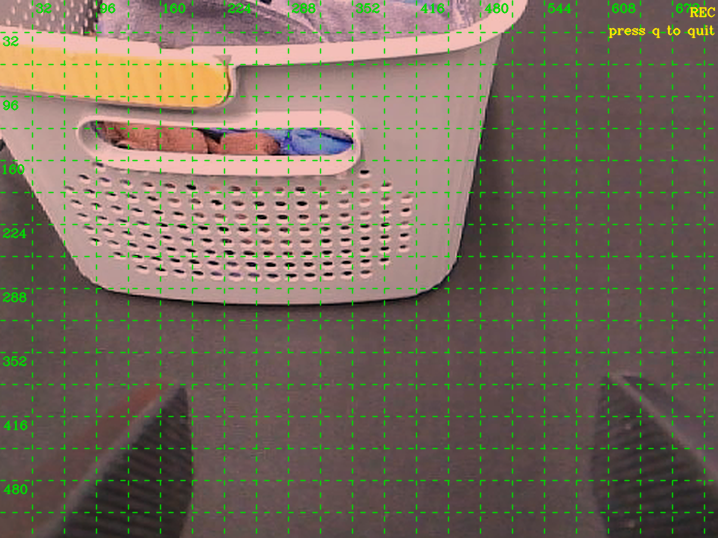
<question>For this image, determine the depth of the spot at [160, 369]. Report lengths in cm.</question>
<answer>41.0 centimeters</answer>
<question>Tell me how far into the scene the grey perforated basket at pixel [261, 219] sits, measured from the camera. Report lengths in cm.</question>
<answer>35.9 centimeters</answer>
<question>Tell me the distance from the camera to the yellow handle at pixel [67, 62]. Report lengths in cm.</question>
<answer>27.8 centimeters</answer>
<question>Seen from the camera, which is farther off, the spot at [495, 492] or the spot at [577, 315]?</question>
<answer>the spot at [577, 315]</answer>
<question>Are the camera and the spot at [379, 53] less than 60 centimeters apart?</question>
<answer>yep</answer>
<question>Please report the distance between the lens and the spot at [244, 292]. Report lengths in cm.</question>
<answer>41.5 centimeters</answer>
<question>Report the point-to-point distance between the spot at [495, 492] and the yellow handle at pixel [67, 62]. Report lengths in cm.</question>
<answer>27.1 centimeters</answer>
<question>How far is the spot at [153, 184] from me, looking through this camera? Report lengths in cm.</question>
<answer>34.3 centimeters</answer>
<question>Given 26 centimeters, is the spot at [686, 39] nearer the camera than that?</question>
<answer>nope</answer>
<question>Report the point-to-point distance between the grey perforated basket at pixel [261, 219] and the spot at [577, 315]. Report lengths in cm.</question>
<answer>19.6 centimeters</answer>
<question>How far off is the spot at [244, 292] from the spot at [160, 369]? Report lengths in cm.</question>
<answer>6.1 centimeters</answer>
